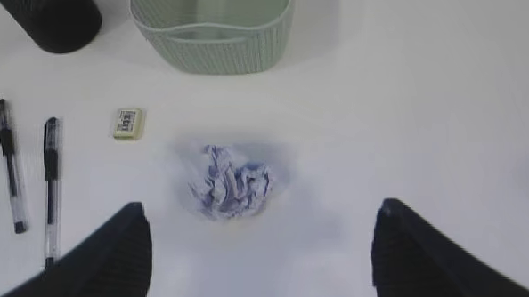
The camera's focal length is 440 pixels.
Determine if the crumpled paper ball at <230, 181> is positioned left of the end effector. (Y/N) Y
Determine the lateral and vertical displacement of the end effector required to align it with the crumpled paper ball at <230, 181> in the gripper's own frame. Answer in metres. left 0.020, then down 0.123
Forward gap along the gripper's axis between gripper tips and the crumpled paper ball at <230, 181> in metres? 0.211
